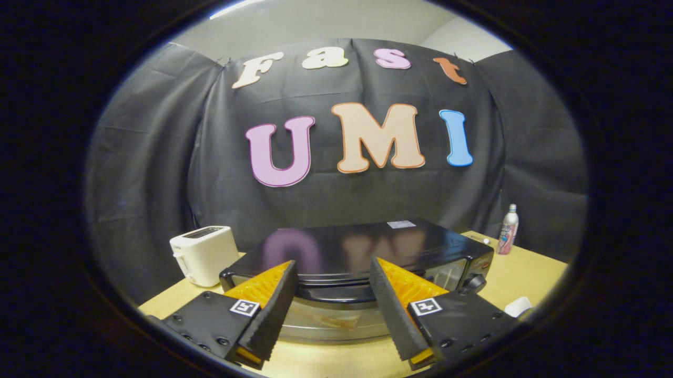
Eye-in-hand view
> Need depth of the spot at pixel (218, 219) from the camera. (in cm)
65.3 cm
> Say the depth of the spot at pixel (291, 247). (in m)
0.241 m
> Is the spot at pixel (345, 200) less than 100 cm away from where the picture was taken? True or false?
true
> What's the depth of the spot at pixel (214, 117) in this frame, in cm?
62.5 cm
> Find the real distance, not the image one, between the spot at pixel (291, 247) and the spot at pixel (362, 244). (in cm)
10.6 cm
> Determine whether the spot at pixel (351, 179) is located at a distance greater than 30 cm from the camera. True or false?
true
